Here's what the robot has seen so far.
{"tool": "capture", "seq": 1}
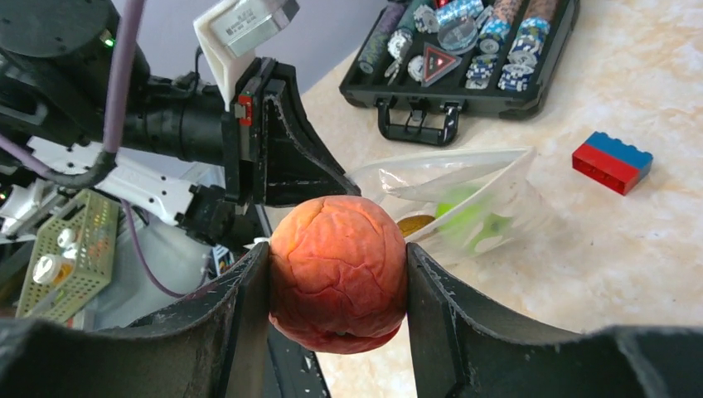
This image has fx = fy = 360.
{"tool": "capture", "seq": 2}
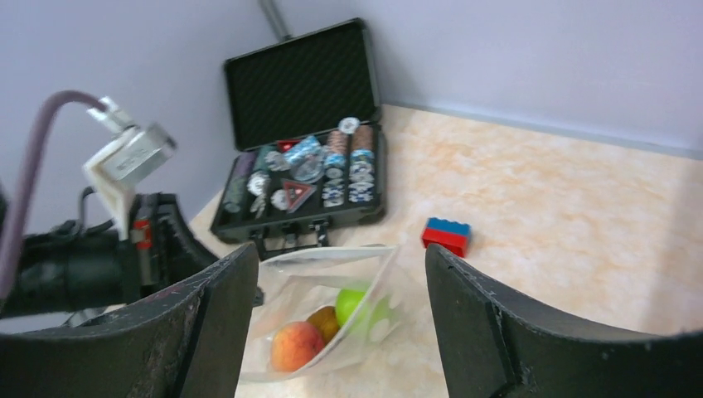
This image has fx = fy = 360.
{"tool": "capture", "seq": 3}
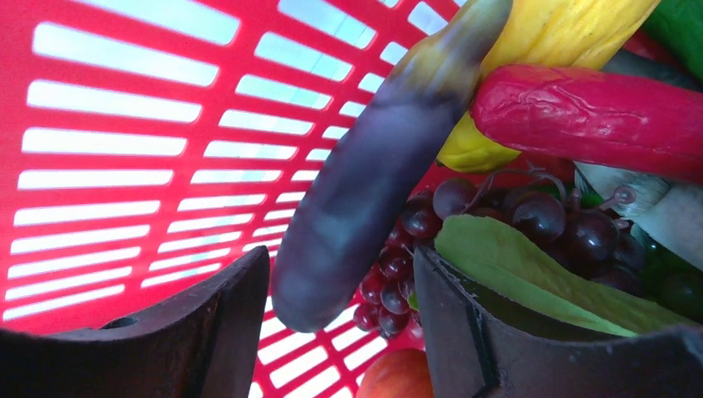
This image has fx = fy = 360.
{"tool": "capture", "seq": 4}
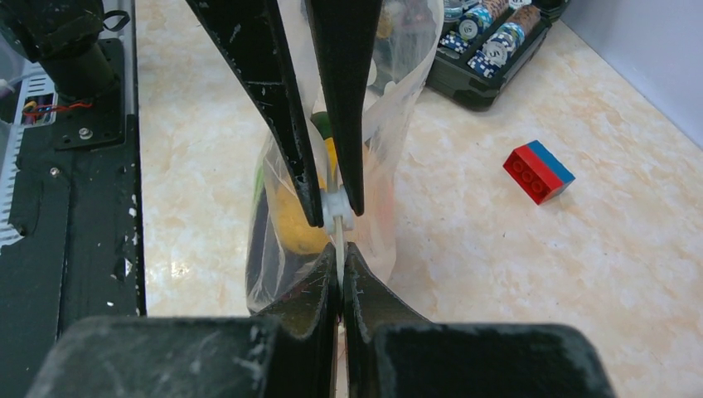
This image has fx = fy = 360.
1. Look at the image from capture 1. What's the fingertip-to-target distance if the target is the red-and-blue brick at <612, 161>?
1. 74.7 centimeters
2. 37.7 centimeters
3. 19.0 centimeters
2. 37.7 centimeters
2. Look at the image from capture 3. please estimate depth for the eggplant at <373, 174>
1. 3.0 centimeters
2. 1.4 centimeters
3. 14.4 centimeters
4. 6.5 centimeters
3. 14.4 centimeters
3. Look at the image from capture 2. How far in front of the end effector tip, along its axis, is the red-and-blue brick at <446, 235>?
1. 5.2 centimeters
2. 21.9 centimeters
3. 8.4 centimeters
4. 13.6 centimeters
2. 21.9 centimeters
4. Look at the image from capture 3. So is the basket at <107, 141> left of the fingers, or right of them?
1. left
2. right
1. left
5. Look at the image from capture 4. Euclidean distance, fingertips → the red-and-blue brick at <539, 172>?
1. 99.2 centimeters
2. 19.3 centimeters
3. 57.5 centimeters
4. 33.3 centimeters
4. 33.3 centimeters
